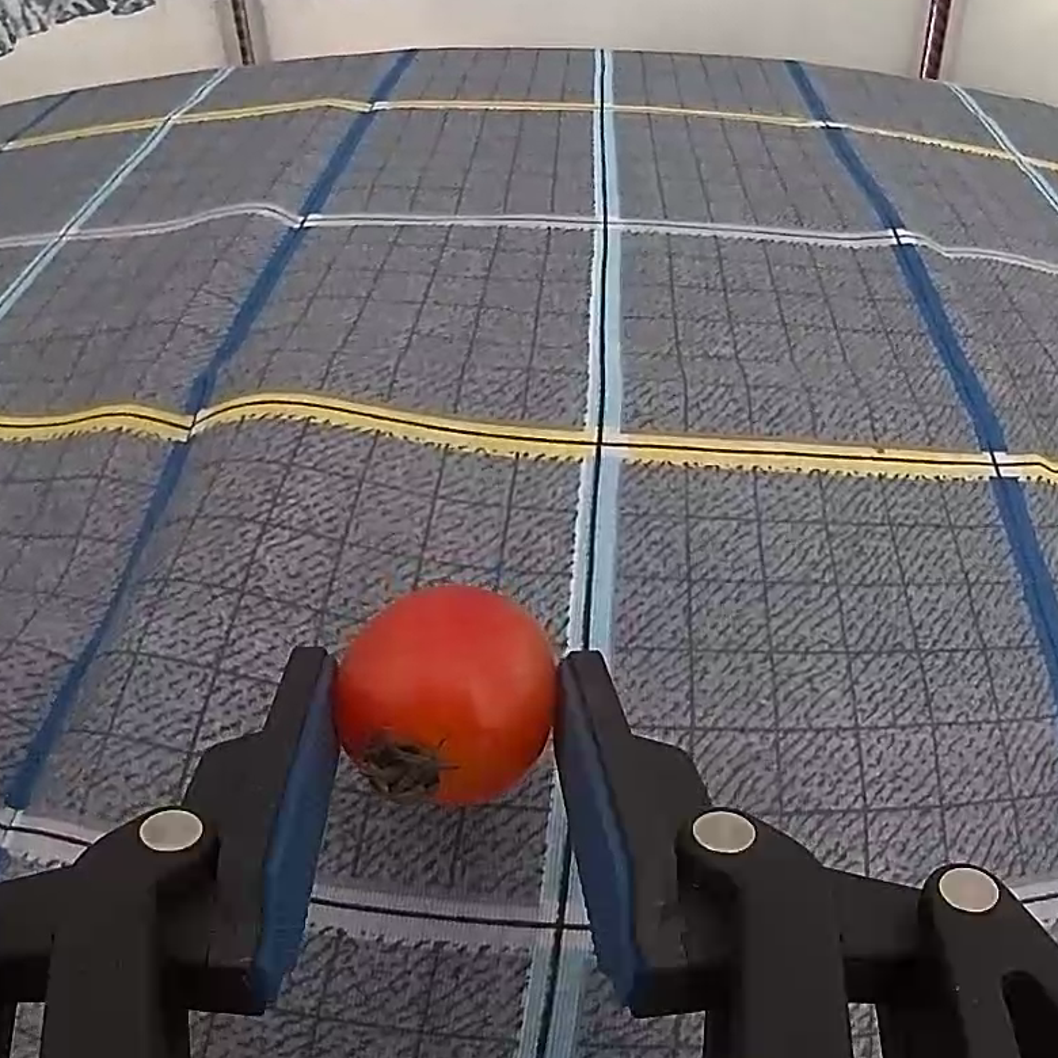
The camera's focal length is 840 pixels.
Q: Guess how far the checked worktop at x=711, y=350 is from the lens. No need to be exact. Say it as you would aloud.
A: two hundred eighteen millimetres
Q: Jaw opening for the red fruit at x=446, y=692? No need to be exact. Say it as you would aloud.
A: thirty millimetres
